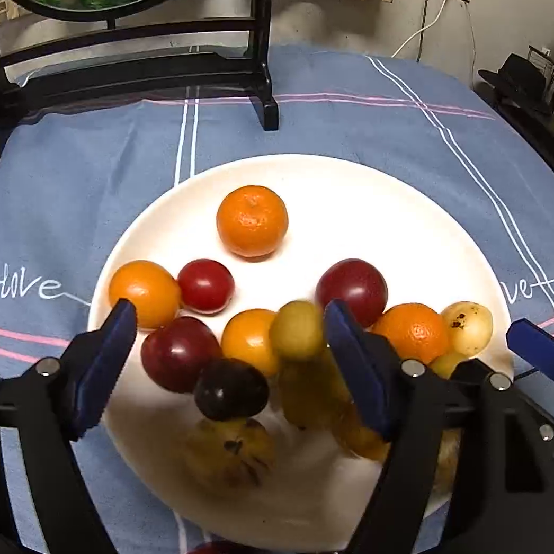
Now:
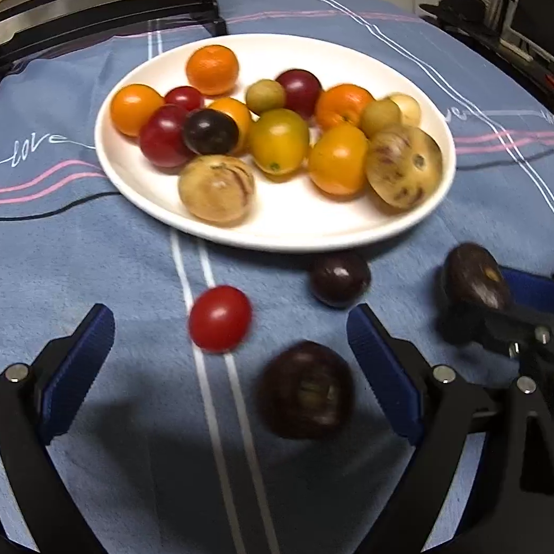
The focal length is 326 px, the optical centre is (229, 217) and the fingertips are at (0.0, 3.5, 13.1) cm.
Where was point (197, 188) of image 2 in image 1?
[204, 475]
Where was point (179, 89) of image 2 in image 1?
[203, 265]
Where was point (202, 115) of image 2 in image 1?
[222, 374]
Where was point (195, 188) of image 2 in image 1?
[201, 473]
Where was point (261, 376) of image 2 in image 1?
out of view
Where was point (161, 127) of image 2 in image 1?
[169, 352]
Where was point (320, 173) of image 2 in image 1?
[351, 445]
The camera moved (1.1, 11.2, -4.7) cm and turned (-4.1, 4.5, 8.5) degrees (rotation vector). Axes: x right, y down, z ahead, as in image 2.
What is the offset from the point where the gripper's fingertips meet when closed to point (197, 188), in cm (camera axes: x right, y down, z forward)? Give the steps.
In image 1: (204, 475)
Lens distortion: too large to triangulate
Depth: about 15.6 cm
Right of the camera = (x - centre x) * depth / focal length = (197 - 229) * 15.6 / 326 = -1.5 cm
Down from the camera = (y - centre y) * depth / focal length = (188 - 217) * 15.6 / 326 = -1.4 cm
Offset = (right, down, depth) - fingertips = (-1.5, -1.4, 15.6) - (0.0, 3.5, 13.1) = (-1.5, -4.9, 2.5) cm
Is that point where the fingertips would close? no
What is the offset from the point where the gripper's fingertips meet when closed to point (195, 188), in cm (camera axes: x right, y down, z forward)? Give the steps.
In image 1: (201, 473)
Lens distortion: too large to triangulate
Depth: about 15.7 cm
Right of the camera = (x - centre x) * depth / focal length = (195 - 229) * 15.7 / 326 = -1.6 cm
Down from the camera = (y - centre y) * depth / focal length = (188 - 217) * 15.7 / 326 = -1.4 cm
Offset = (right, down, depth) - fingertips = (-1.6, -1.4, 15.7) - (0.0, 3.5, 13.1) = (-1.6, -4.9, 2.6) cm
Is that point where the fingertips would close? no
